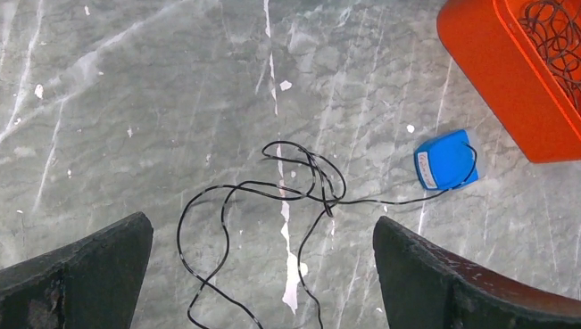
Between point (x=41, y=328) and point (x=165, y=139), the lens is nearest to point (x=41, y=328).
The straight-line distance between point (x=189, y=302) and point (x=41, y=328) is 15.3cm.
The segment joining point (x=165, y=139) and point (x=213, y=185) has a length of 4.0cm.
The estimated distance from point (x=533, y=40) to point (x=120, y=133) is 38.5cm.
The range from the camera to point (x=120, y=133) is 21.3cm.
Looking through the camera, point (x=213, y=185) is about 23.5cm away.
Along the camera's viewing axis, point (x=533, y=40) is 38.2cm out.
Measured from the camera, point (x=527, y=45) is 29.2cm away.
